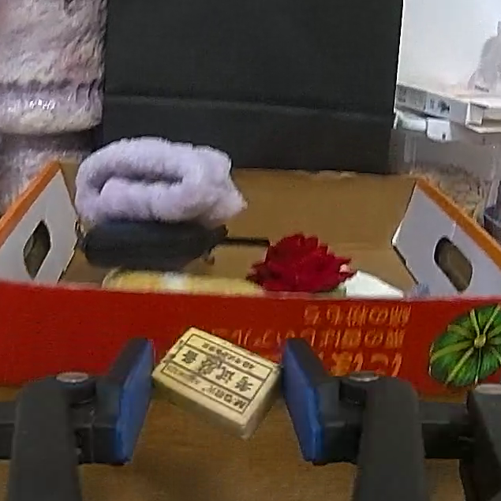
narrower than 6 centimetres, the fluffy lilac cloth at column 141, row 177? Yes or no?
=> Yes
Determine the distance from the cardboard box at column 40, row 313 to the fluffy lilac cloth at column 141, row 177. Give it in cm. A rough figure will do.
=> approx 9 centimetres
